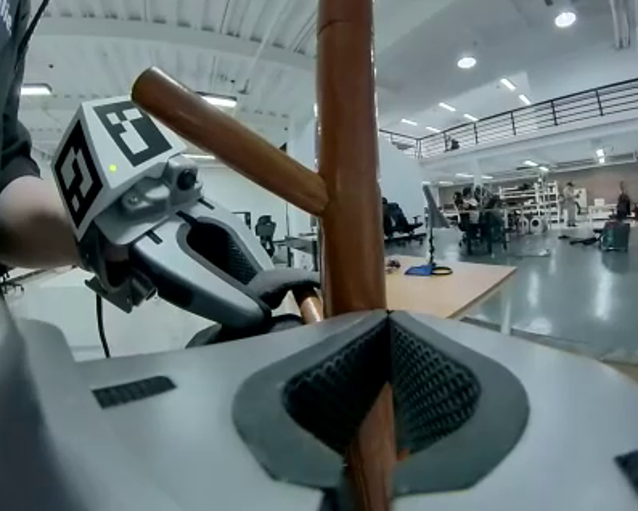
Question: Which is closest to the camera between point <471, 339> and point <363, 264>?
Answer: Point <471, 339> is nearer the lens.

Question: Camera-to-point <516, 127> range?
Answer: I'd estimate 3.77 m.

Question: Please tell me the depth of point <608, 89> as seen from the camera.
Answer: 1.78 m or so.

